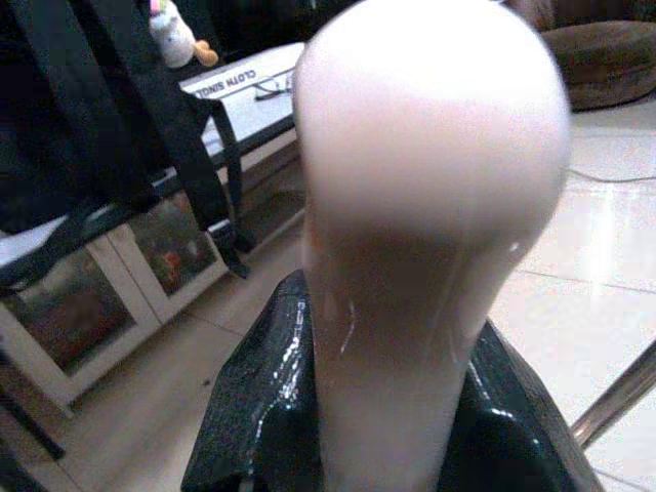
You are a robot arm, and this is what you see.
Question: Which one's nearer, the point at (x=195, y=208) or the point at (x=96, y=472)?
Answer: the point at (x=195, y=208)

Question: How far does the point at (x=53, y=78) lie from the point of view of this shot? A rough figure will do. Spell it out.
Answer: thirty-eight centimetres

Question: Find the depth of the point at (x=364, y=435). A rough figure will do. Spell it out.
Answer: six centimetres

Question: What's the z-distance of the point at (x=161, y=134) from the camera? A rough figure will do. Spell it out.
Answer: forty-five centimetres

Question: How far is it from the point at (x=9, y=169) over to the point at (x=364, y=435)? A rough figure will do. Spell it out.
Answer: fifty-two centimetres

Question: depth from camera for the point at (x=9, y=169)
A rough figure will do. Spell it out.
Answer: forty-four centimetres

